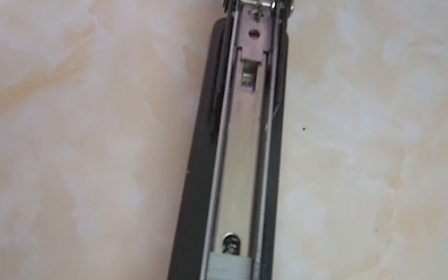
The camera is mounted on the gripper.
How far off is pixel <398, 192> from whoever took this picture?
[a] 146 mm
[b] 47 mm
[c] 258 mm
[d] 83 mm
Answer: [a]
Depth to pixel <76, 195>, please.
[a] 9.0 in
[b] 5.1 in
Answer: [b]
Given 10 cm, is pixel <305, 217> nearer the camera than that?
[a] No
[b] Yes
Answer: [a]
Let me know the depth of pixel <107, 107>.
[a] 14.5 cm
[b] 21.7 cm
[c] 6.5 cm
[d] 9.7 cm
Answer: [a]
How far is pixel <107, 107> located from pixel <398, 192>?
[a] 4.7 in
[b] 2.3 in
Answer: [a]
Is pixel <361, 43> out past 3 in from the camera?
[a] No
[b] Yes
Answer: [b]
